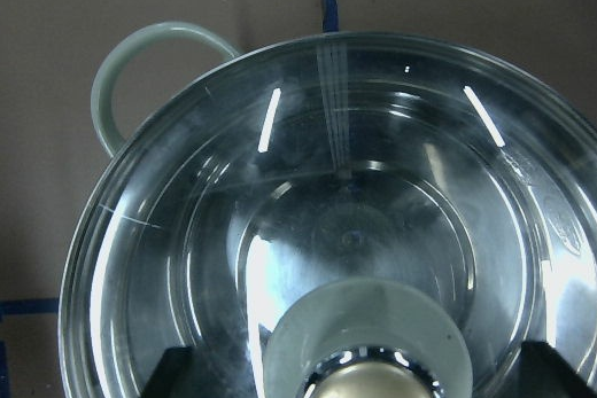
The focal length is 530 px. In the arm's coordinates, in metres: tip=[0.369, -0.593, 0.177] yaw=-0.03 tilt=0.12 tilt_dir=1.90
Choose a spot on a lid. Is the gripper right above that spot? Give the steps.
Lid: pixel (398, 205)
Spot straight below the gripper: (352, 355)
Offset right in the picture ≈ 0.030 m
Offset up in the picture ≈ 0.033 m
Picture right, in the arm's axes = (cos(yaw), sin(yaw)) = (cos(-0.03), sin(-0.03)) = (1.000, -0.030)
Picture up, in the arm's axes = (-sin(yaw), cos(yaw)) = (0.030, 1.000)
Move = offset right × picture right + offset up × picture up = 0.030 × (1.000, -0.030) + 0.033 × (0.030, 1.000) = (0.031, 0.032) m
Goal = tip + move = (0.369, -0.593) + (0.031, 0.032) = (0.400, -0.561) m
Length of the move = √(0.031² + 0.032²) = 0.045 m
Lined up (within 0.02 m)? 0.045 ≥ 0.02, so no
